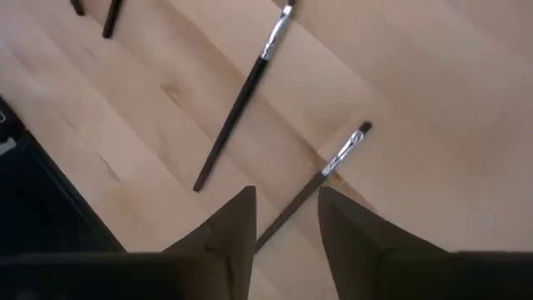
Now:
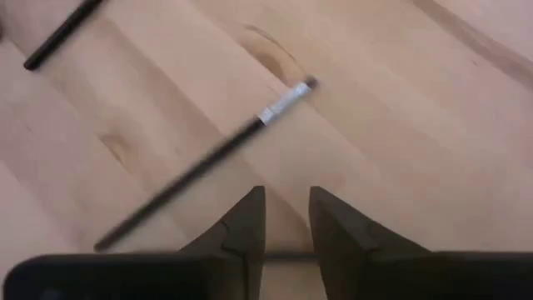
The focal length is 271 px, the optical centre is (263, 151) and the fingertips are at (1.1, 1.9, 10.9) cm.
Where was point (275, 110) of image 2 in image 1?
[270, 42]
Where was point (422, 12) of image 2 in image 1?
out of view
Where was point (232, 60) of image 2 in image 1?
out of view
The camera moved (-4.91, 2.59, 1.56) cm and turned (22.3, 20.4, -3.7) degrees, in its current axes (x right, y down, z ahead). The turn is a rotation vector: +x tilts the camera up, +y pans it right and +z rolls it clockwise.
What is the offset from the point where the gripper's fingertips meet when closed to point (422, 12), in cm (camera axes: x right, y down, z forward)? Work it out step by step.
Match in image 1: out of view, so can't triangulate
Depth by eye ≈ 15.4 cm
Right of the camera = (x - centre x) · depth / focal length = (422 - 263) · 15.4 / 271 = 9.0 cm
Down from the camera = (y - centre y) · depth / focal length = (12 - 151) · 15.4 / 271 = -7.9 cm
Offset = (right, down, depth) - fingertips = (9.0, -7.9, 15.4) - (1.1, 1.9, 10.9) = (7.9, -9.8, 4.5) cm
Between the fingers? no
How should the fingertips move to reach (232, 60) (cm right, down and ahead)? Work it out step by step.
Match in image 1: out of view, so can't triangulate
Depth by eye ≈ 15.4 cm
Right of the camera = (x - centre x) · depth / focal length = (232 - 263) · 15.4 / 271 = -1.8 cm
Down from the camera = (y - centre y) · depth / focal length = (60 - 151) · 15.4 / 271 = -5.2 cm
Offset = (right, down, depth) - fingertips = (-1.8, -5.2, 15.4) - (1.1, 1.9, 10.9) = (-2.9, -7.1, 4.5) cm
Between the fingers? no
